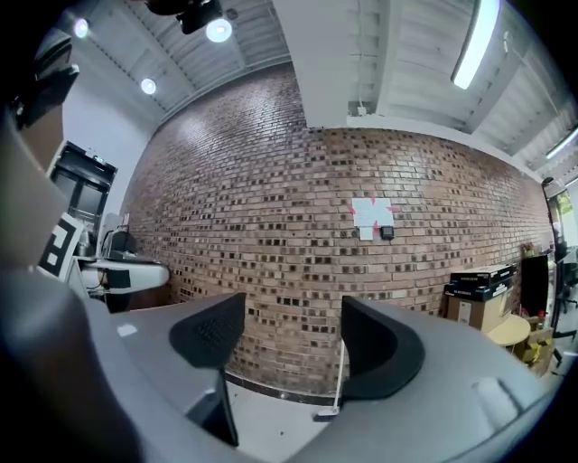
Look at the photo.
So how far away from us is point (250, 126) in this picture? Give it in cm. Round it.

Somewhere near 144 centimeters.

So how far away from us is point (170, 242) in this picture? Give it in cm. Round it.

Somewhere near 137 centimeters.

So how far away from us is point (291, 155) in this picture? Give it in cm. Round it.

Somewhere near 117 centimeters.

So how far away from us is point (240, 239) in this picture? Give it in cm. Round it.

Somewhere near 110 centimeters.

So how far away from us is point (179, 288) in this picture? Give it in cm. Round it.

Somewhere near 118 centimeters.

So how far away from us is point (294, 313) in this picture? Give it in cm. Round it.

Somewhere near 87 centimeters.

